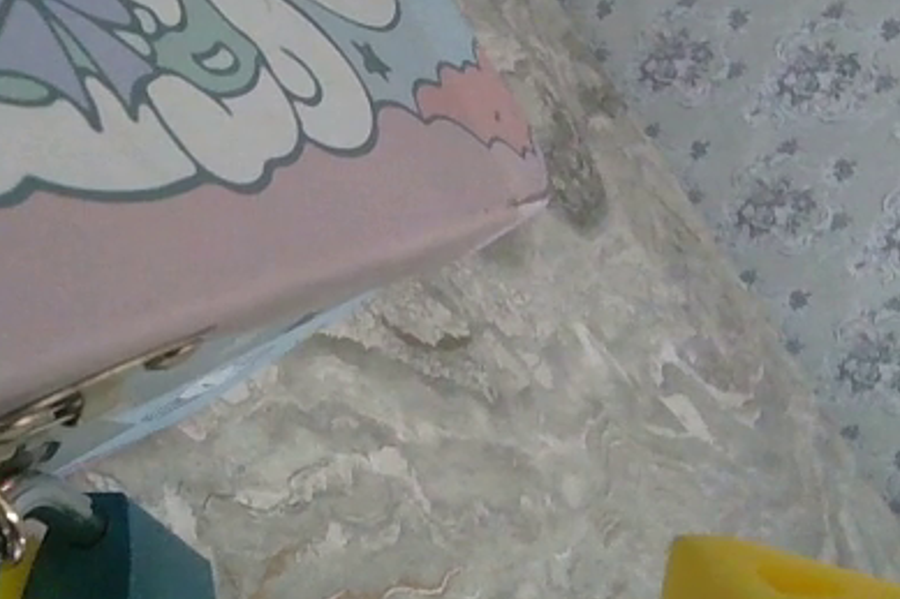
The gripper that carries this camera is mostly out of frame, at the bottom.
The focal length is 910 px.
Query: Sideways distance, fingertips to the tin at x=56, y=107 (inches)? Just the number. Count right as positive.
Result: -0.8
